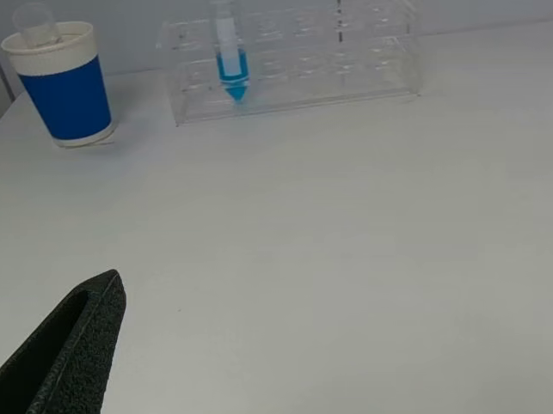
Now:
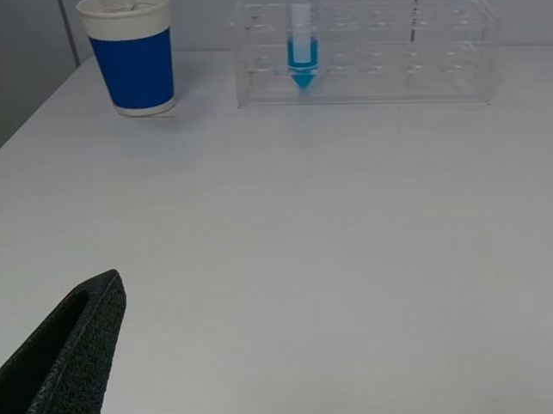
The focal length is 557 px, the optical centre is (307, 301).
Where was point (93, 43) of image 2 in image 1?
[23, 79]
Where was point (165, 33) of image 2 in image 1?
[94, 61]
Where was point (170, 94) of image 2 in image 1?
[108, 121]
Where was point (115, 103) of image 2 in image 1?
[53, 135]
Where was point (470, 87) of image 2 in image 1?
[400, 80]
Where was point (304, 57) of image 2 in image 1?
[235, 69]
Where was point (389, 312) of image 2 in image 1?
[339, 311]
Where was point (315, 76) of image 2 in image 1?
[248, 87]
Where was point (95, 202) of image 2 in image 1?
[43, 238]
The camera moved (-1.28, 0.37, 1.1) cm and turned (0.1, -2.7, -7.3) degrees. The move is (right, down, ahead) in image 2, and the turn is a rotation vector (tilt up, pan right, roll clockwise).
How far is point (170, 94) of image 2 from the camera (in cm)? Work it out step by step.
Same point in image 1: (108, 121)
Lens distortion: small
Without the rotation = (108, 121) rotated by (-0.1, 2.7, 7.3) degrees = (161, 103)
Parallax in x = 161 - 170 = -9 px, too small to triangulate
Estimated depth ≈ 53.5 cm
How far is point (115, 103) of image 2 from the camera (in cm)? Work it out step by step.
Same point in image 1: (53, 135)
Lens distortion: small
Without the rotation = (53, 135) rotated by (-0.1, 2.7, 7.3) degrees = (107, 111)
Parallax in x = 107 - 115 = -8 px, too small to triangulate
Estimated depth ≈ 52.8 cm
